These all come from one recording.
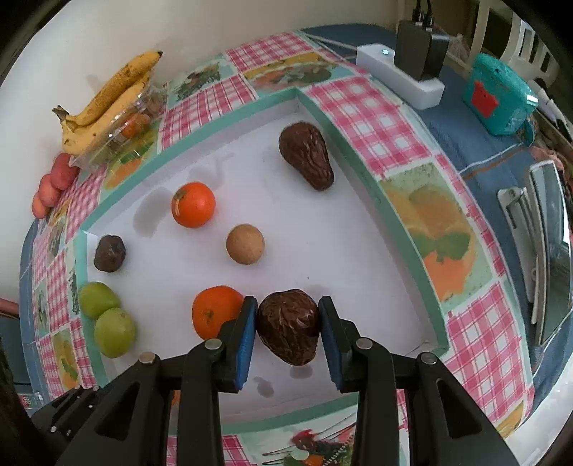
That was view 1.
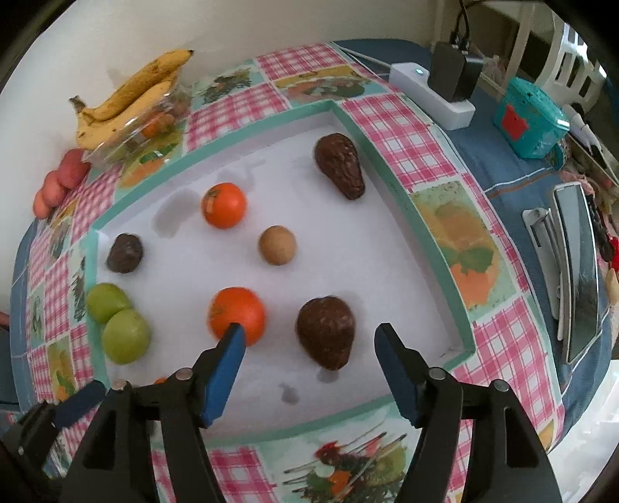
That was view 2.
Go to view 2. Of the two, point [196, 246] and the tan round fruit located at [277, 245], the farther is point [196, 246].
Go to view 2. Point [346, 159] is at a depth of 0.16 m.
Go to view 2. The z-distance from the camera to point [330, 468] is 0.12 m.
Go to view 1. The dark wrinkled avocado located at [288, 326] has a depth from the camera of 0.10 m.
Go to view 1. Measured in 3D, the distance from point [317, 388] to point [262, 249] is 0.10 m.
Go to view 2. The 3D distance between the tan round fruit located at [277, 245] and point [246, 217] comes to 0.05 m.
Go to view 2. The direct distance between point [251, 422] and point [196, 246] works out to 0.15 m.
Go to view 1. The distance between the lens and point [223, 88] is 0.23 m.
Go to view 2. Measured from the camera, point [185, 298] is 0.17 m away.
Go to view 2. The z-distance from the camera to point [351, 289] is 0.16 m.
